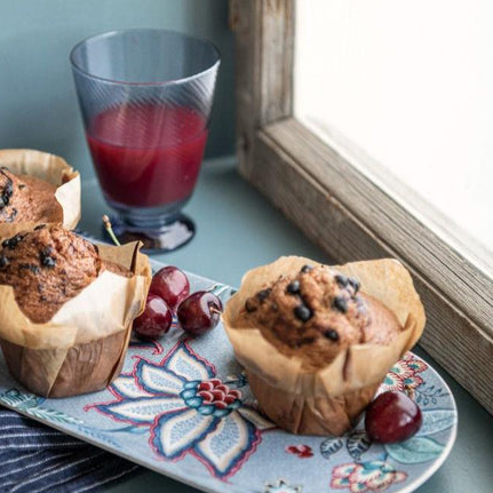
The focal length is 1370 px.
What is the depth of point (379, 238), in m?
0.693
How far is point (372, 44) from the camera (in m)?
0.728
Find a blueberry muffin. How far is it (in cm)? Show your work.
Location: (320, 336)
Endpoints: (247, 378), (412, 288)
Size in the image = sqrt((412 - 247)^2 + (378 - 288)^2) = 188 px
Actual size ≈ 7.9 cm
Depth = focal length * actual size / size in the image = 1370 * 7.9 / 188 = 57.6 cm
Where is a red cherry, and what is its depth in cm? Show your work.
Location: (392, 418)
Endpoints: (366, 424), (420, 411)
Size in the image = sqrt((420 - 366)^2 + (424 - 411)^2) = 56 px
Actual size ≈ 2.3 cm
Depth = focal length * actual size / size in the image = 1370 * 2.3 / 56 = 56.3 cm
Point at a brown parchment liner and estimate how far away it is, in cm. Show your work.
Location: (339, 378)
Endpoints: (256, 396), (416, 293)
Size in the image = sqrt((416 - 256)^2 + (396 - 293)^2) = 190 px
Actual size ≈ 8.1 cm
Depth = focal length * actual size / size in the image = 1370 * 8.1 / 190 = 58.4 cm
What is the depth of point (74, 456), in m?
0.599
